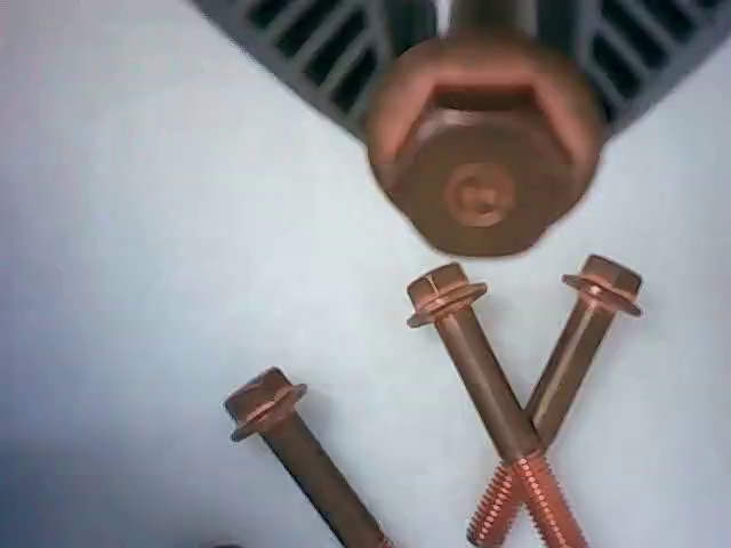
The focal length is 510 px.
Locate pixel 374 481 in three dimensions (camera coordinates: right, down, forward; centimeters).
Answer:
(0.5, 11.1, 27.7)

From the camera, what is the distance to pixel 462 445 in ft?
0.891

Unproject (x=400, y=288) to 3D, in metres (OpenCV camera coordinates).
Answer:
(0.019, 0.008, 0.277)

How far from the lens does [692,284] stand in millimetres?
260

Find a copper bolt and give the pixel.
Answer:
(484, 153)

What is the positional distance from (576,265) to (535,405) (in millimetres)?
75

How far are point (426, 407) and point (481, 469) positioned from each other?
4.2 centimetres

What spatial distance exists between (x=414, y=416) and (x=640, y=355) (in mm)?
119

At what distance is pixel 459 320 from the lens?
234 millimetres

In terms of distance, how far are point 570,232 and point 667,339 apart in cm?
7.2

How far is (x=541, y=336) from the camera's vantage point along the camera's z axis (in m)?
0.267

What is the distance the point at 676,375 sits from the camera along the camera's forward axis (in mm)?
261

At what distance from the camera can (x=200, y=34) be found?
0.287 metres

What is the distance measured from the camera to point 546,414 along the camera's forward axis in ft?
0.796

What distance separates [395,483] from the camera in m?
0.276
